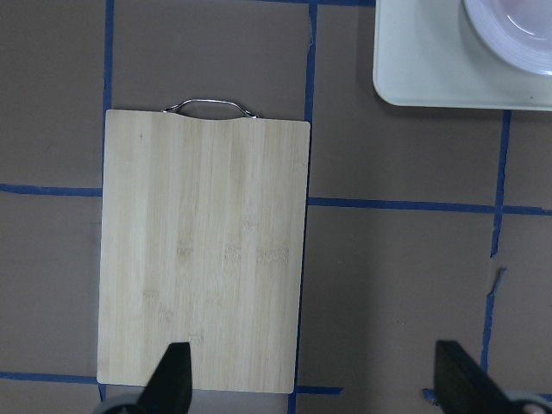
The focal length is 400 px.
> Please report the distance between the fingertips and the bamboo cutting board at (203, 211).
Around 34.2 centimetres, I'd say.
